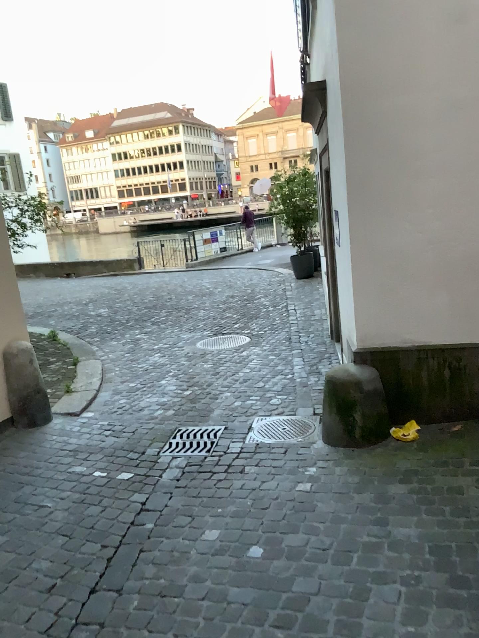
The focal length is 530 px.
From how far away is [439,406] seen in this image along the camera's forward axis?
356cm

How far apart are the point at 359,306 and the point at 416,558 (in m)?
1.70

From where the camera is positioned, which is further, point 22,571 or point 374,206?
point 374,206

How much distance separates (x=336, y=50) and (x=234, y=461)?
2.68 meters

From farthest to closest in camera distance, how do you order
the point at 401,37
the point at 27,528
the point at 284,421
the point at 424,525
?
the point at 284,421 → the point at 401,37 → the point at 27,528 → the point at 424,525

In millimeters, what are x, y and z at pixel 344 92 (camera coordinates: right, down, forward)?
(653, -1357, 3275)

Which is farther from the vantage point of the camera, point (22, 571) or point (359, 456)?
point (359, 456)

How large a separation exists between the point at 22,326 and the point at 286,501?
273cm

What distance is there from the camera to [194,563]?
7.87 ft

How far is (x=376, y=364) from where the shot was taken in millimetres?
3617

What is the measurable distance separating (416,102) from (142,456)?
9.54 ft

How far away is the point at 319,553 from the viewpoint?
7.66 feet

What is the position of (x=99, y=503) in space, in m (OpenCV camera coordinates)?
(-0.80, 1.10, 3.06)

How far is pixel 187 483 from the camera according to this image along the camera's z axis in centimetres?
324

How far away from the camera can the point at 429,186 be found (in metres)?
3.29

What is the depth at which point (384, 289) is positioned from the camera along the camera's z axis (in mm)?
3500

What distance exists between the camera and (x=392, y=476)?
9.64ft

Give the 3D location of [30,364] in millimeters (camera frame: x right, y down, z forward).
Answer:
(-1713, 427, 4363)

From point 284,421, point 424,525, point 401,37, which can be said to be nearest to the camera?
point 424,525

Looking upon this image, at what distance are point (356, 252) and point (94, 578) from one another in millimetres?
2383

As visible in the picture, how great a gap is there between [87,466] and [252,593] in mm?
1775

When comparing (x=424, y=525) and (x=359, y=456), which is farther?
(x=359, y=456)

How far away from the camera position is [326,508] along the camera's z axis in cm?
270
